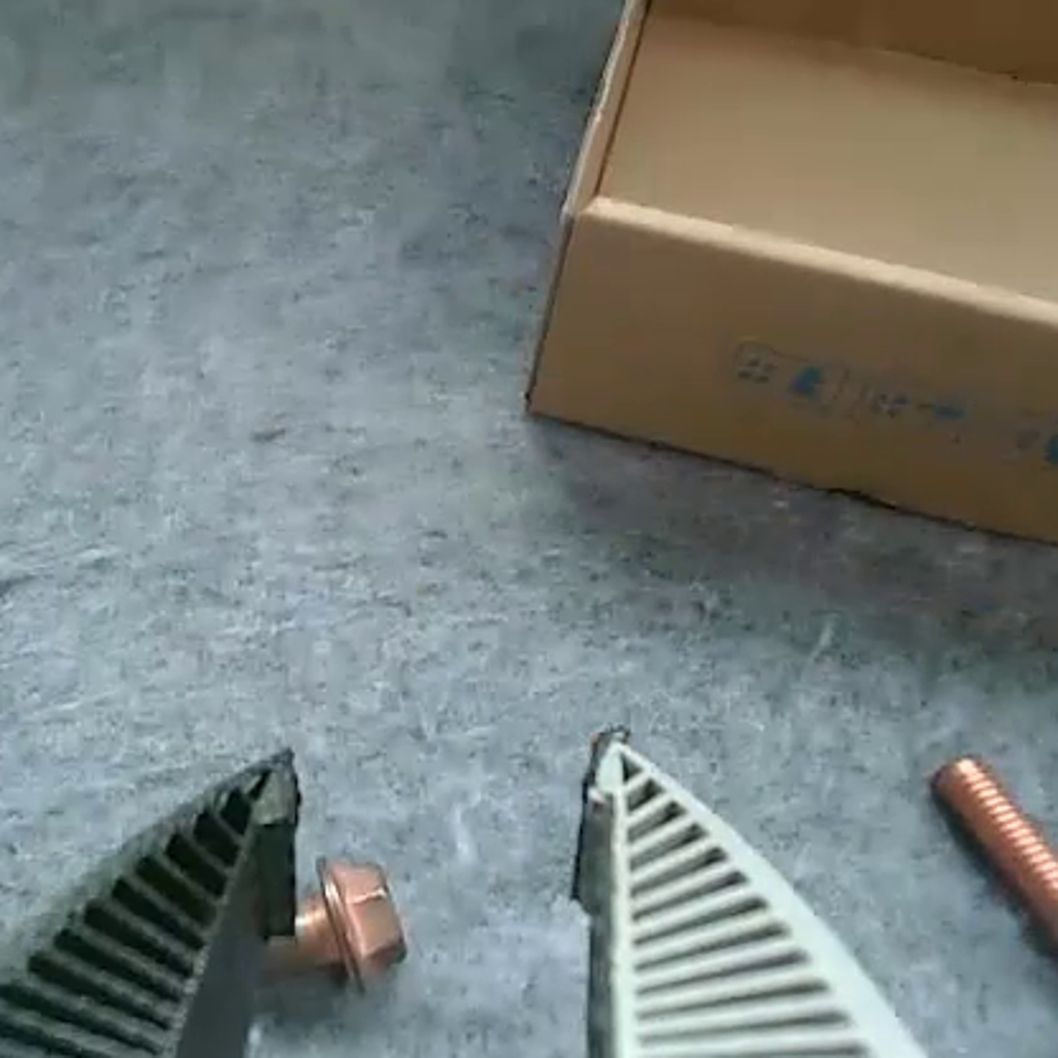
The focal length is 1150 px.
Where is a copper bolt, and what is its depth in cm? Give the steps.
Position in the image: (347, 927)
Opposite edges: (334, 972), (348, 864)
Span in pixels = √((348 − 334)² + (972 − 864)²) = 109 px
True span ≈ 1.5 cm
Depth = focal length × true span ÷ span in pixels = 1150 × 1.5 ÷ 109 = 15.8 cm
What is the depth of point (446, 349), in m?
0.244
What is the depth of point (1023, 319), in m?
0.178
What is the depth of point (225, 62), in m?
0.295
